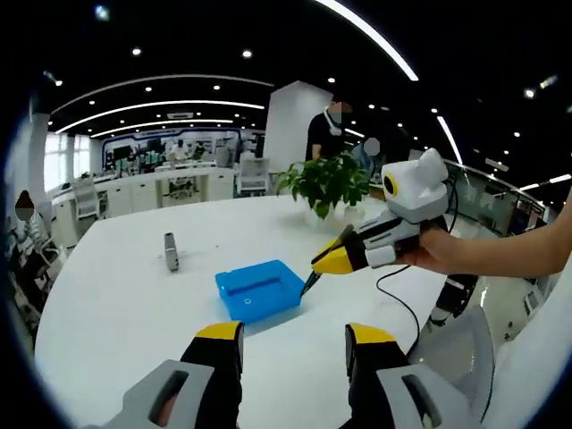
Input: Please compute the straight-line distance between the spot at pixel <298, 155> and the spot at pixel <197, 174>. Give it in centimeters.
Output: That's roughly 165.5 centimeters.
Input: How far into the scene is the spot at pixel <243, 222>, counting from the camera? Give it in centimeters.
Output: It's about 80.8 centimeters away.
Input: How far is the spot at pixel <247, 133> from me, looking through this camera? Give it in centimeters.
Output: Maybe 476.4 centimeters.
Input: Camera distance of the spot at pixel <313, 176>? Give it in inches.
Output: Estimated at 28.8 inches.
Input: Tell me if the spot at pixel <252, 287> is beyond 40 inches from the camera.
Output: nope
